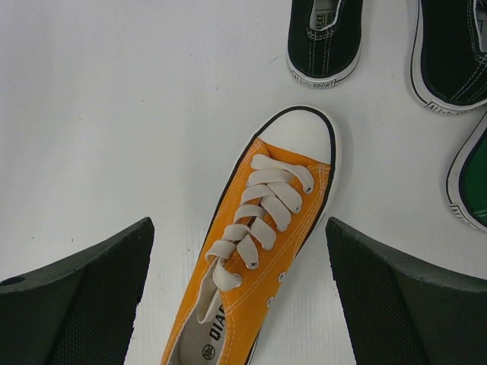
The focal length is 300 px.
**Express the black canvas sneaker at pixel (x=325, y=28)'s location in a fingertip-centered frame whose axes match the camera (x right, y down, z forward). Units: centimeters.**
(5.9, -12.7, 5.3)

